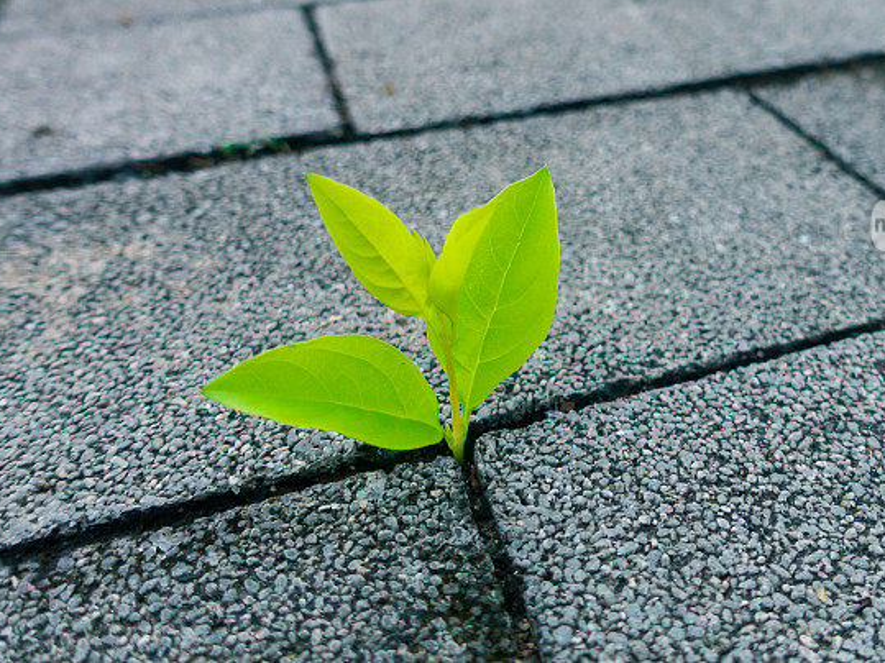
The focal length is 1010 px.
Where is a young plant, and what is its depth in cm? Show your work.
Position in the image: (432, 289)
Opposite edges: (268, 417), (554, 224)
Size in pixels = √((554 − 268)² + (417 − 224)²) = 345 px
Actual size ≈ 4.8 cm
Depth = focal length × actual size / size in pixels = 1010 × 4.8 / 345 = 14.1 cm
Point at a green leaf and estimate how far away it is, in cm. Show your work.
Position in the image: (496, 286)
Opposite edges: (465, 407), (541, 169)
Size in pixels = √((541 − 465)² + (407 − 169)²) = 250 px
Actual size ≈ 3.5 cm
Depth = focal length × actual size / size in pixels = 1010 × 3.5 / 250 = 14.1 cm
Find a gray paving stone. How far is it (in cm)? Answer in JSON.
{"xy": [621, 35], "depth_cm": 29.8}
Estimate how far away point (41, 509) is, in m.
0.15
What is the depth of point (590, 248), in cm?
20.3
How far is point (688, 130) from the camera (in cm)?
24.6
